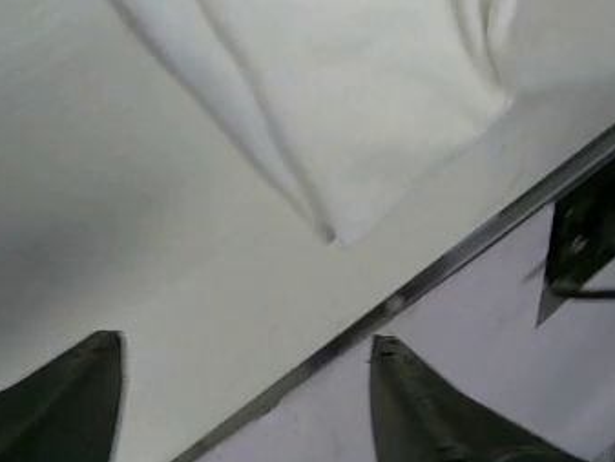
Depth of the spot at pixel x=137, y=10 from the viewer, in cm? 22 centimeters.
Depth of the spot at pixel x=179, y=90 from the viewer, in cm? 25 centimeters.
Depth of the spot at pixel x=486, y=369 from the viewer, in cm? 51 centimeters.
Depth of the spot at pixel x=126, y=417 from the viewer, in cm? 30 centimeters.
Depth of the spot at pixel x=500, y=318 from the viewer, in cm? 48 centimeters.
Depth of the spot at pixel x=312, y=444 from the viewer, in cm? 40 centimeters.
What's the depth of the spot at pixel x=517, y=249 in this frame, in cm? 45 centimeters.
